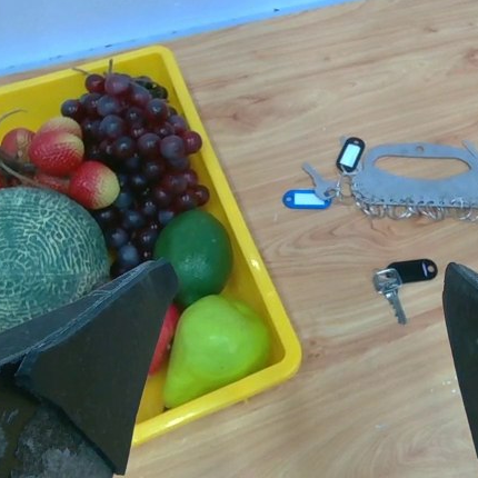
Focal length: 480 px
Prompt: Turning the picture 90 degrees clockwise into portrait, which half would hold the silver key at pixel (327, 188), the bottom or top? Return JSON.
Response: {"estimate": "bottom"}

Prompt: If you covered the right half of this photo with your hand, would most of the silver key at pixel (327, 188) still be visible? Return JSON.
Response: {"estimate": "no"}

